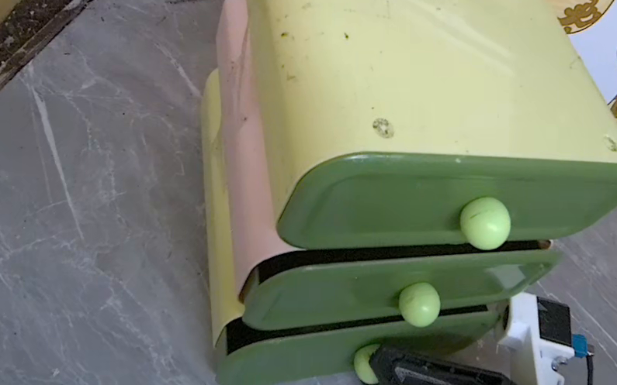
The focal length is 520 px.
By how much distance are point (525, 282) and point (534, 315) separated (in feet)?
0.07

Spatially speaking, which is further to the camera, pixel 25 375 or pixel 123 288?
pixel 123 288

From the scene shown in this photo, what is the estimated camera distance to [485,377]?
30.8 centimetres

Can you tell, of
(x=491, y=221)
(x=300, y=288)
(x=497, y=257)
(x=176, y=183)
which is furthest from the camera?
(x=176, y=183)

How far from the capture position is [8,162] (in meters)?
0.40

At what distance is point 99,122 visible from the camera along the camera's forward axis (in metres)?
0.44

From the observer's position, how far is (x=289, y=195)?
8.55 inches

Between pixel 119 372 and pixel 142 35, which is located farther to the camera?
pixel 142 35

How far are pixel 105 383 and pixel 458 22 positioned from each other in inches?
11.46

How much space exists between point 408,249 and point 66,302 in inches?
9.04

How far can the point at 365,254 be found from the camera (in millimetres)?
264

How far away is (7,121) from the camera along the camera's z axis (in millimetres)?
416

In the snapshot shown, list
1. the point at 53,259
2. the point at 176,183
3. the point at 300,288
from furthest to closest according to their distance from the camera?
1. the point at 176,183
2. the point at 53,259
3. the point at 300,288

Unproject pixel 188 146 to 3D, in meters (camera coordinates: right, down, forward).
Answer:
(-0.099, -0.039, 0.455)

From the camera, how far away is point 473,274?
302mm

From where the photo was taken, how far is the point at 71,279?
372 millimetres

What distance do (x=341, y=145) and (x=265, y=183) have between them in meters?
0.07

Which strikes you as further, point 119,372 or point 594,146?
point 119,372

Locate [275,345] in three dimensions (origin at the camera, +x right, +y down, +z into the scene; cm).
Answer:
(-1.7, 8.2, 32.1)

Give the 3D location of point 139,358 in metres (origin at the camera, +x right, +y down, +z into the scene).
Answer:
(-0.105, 0.097, 0.359)

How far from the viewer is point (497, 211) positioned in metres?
0.24

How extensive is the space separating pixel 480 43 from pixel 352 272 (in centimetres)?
13.0
